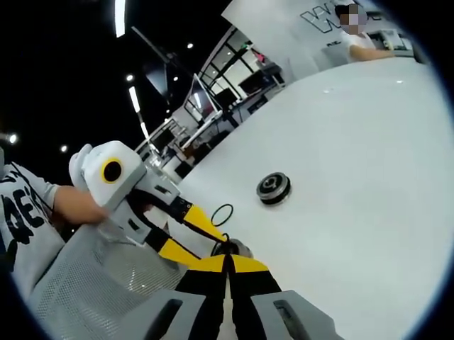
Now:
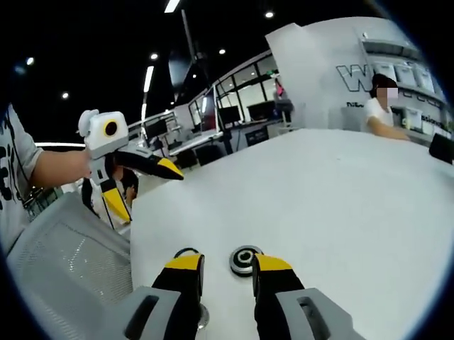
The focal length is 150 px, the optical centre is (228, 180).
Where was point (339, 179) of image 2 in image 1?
[336, 104]
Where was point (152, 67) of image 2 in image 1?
[133, 88]
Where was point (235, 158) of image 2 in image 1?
[241, 128]
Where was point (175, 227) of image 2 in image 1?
[205, 199]
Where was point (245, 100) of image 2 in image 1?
[234, 79]
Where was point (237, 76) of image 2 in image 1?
[216, 62]
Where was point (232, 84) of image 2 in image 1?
[215, 71]
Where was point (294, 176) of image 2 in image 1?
[295, 117]
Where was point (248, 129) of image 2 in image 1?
[248, 103]
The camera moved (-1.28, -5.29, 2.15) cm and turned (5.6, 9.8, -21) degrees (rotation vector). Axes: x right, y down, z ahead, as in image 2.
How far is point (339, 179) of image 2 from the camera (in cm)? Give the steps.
Same point in image 1: (336, 104)
Lens distortion: too large to triangulate
Depth ≈ 26.9 cm
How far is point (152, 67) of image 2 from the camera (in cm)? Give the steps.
Same point in image 1: (133, 88)
Lens distortion: too large to triangulate
Depth ≈ 175.3 cm
